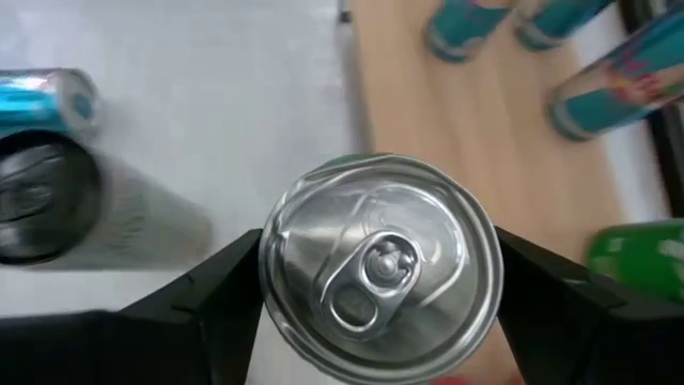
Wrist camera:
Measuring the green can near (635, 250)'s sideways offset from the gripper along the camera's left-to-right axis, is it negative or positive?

Positive.

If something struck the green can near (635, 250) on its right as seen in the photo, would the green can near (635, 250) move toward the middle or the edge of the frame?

The middle.

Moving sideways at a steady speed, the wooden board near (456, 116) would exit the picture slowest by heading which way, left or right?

Left.

